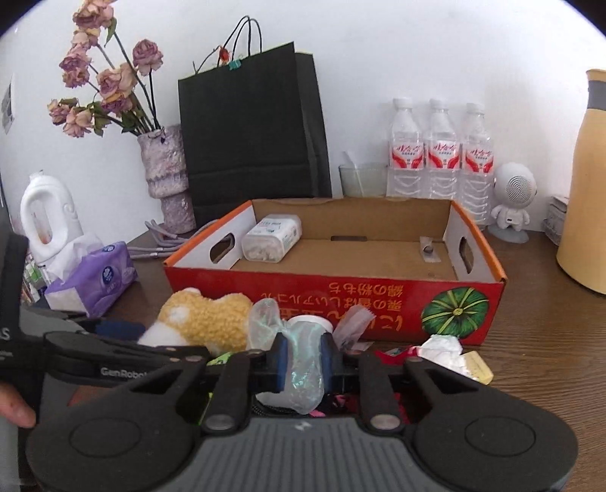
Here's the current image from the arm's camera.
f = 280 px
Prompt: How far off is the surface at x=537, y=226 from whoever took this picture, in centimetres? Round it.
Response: About 41 centimetres.

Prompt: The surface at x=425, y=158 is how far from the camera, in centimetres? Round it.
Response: About 41 centimetres.

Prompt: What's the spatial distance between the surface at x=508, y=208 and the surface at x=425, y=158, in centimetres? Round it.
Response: About 17 centimetres.

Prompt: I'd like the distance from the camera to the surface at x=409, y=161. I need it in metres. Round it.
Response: About 0.41 metres.

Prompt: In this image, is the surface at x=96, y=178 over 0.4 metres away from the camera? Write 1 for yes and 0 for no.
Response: 1

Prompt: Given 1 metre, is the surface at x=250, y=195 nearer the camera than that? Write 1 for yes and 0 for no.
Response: 1

